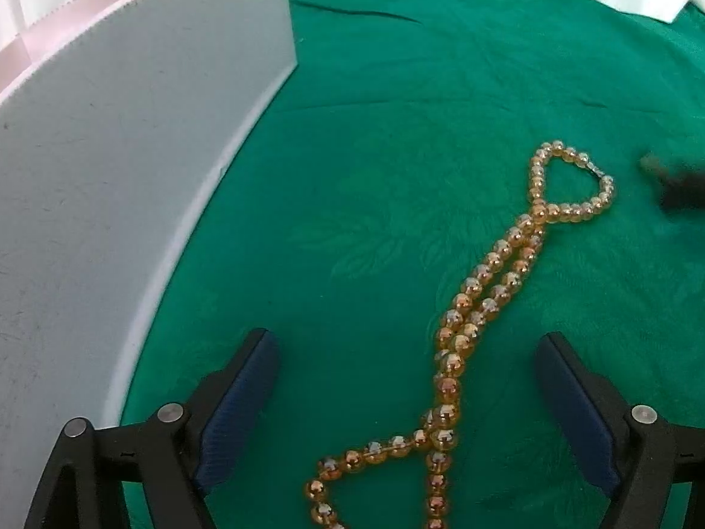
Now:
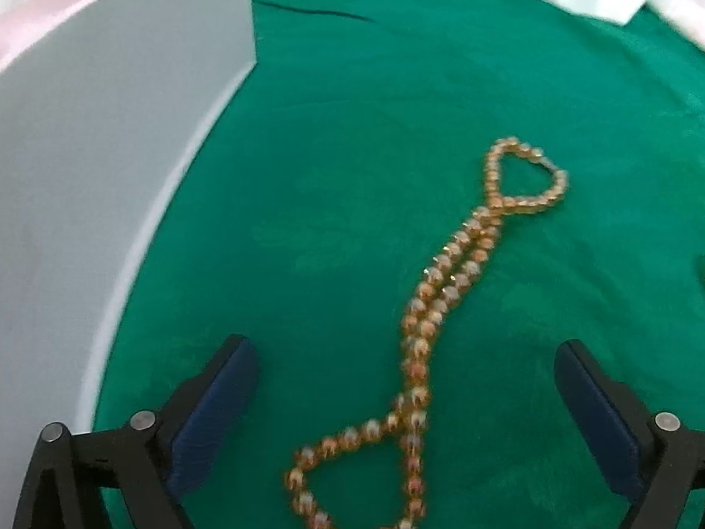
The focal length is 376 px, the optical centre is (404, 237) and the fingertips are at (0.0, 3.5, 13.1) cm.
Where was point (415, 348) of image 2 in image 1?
[448, 362]
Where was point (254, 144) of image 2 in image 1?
[293, 146]
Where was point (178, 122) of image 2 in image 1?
[215, 125]
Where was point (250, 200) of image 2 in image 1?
[288, 203]
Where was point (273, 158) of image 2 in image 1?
[312, 161]
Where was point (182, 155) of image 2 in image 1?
[219, 157]
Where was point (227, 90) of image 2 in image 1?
[267, 93]
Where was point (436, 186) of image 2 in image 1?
[478, 191]
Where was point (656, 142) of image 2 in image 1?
[704, 146]
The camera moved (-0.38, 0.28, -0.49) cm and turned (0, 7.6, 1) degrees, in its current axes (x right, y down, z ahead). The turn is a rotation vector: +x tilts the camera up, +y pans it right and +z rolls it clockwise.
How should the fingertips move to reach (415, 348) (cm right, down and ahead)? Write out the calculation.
Match in image 1: (448, 362)
Lens distortion: too large to triangulate
Estimated depth ≈ 12.0 cm
Right of the camera = (x − centre x) × depth / focal length = (415 − 404) × 12.0 / 376 = 0.4 cm
Down from the camera = (y − centre y) × depth / focal length = (348 − 237) × 12.0 / 376 = 3.5 cm
Offset = (right, down, depth) − fingertips = (0.4, 3.5, 12.0) − (0.0, 3.5, 13.1) = (0.4, 0.0, -1.1) cm
Between the fingers? yes
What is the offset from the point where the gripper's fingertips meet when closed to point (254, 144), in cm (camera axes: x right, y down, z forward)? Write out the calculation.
Match in image 1: (293, 146)
Lens distortion: too large to triangulate
Estimated depth ≈ 17.5 cm
Right of the camera ≈ -7.5 cm
Down from the camera ≈ -4.7 cm
Offset = (right, down, depth) − fingertips = (-7.5, -4.7, 17.5) − (0.0, 3.5, 13.1) = (-7.5, -8.2, 4.4) cm
Between the fingers? no
